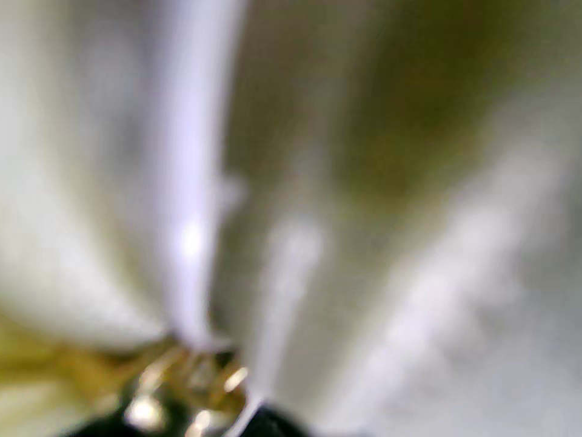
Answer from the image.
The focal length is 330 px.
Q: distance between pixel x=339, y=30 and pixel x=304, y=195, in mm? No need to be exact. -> Around 27 mm.
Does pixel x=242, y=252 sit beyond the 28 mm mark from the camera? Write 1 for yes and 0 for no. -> 1
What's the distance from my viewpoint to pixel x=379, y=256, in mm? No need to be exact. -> Around 63 mm.
